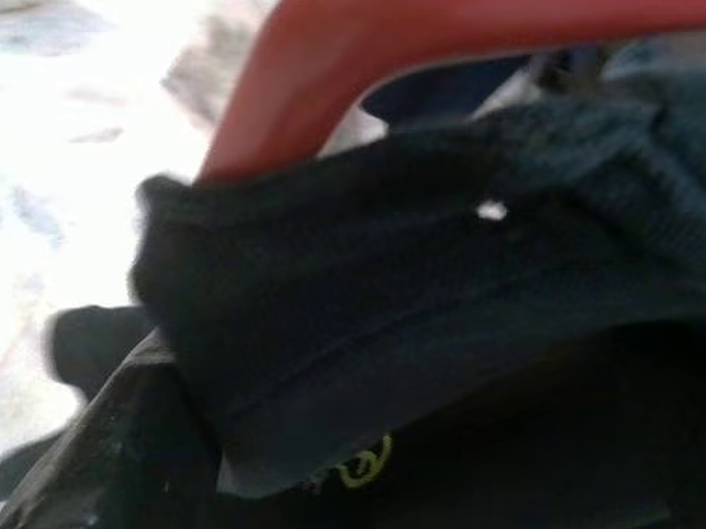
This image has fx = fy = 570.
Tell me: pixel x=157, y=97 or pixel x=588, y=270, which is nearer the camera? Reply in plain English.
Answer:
Pixel x=588, y=270 is in front.
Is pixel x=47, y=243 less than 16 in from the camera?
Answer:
No.
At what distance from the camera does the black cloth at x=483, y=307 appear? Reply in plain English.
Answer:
2.5 in or so.
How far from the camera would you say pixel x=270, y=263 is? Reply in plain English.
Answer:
About 2.5 in.
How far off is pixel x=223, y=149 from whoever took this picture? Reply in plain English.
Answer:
Close to 2.6 in.
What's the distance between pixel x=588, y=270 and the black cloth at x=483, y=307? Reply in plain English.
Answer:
That's roughly 0.5 in.
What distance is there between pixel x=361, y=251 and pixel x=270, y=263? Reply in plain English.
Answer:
Around 0.4 in.
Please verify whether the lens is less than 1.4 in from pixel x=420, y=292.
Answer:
No.
